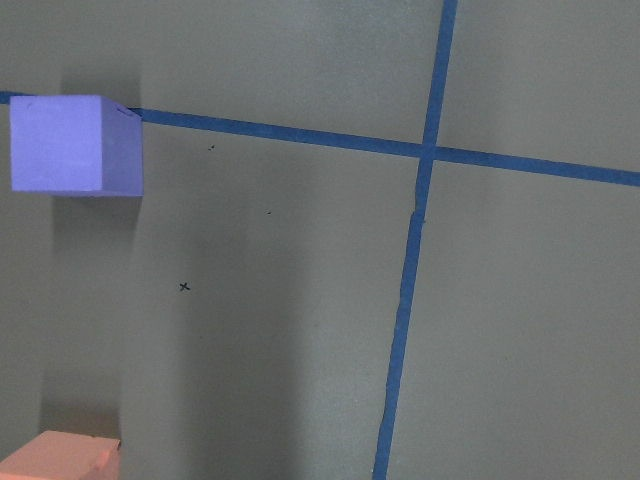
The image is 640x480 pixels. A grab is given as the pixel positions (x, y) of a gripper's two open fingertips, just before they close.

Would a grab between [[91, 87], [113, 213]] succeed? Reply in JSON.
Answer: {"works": true}

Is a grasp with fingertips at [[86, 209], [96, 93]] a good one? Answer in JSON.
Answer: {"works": true}

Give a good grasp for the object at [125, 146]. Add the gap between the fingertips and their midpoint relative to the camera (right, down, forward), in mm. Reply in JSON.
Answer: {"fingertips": [[47, 203], [125, 100]], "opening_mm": 90, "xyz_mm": [-162, -59, 318]}

